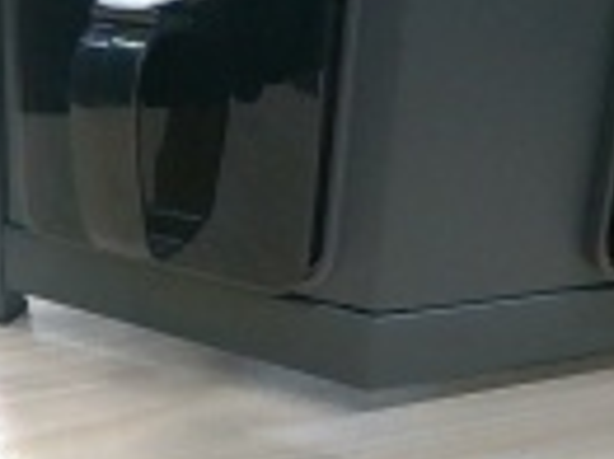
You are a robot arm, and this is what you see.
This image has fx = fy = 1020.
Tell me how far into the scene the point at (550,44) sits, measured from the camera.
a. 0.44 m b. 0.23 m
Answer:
b
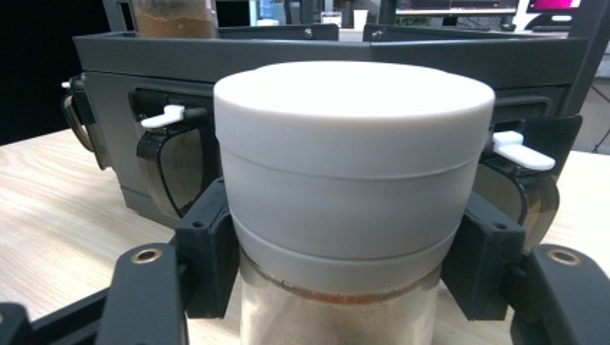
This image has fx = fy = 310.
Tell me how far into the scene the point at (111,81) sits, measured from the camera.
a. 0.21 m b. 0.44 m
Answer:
a
